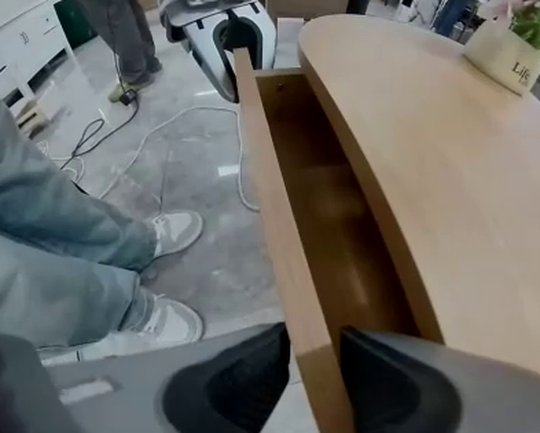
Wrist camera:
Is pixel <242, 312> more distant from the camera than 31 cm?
Yes
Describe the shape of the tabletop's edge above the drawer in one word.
Curved
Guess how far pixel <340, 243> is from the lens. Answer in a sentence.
The camera is separated from pixel <340, 243> by 15.5 cm.
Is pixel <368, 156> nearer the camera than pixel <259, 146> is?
Yes
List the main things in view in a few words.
Open drawer, tabletop, flower pot, people's legs, shoes, cables, gripper
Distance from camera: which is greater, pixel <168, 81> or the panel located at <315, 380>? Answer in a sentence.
Of pixel <168, 81> and the panel located at <315, 380>, the one sitting further away is pixel <168, 81>.
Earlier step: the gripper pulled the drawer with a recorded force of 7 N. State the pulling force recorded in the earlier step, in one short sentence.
The recorded pulling force was 7 N.
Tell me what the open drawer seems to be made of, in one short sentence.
The open drawer seems to be made of wood.
